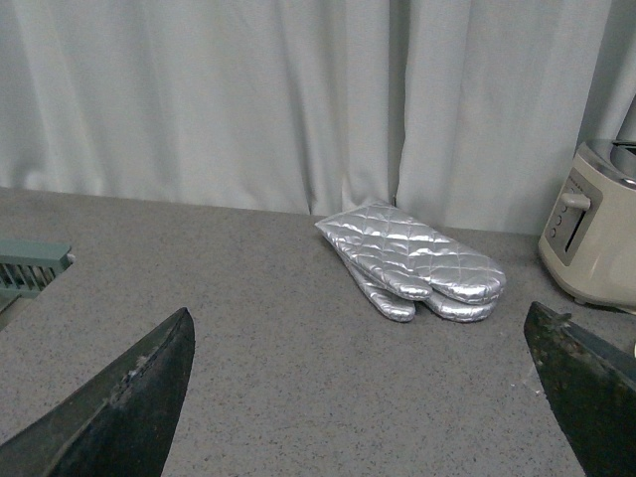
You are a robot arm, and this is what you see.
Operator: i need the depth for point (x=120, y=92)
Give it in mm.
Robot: 643
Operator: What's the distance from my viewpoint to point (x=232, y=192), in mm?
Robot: 724
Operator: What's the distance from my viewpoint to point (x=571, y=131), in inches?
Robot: 23
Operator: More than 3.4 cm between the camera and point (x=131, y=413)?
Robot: yes
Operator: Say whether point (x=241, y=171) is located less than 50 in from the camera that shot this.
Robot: yes
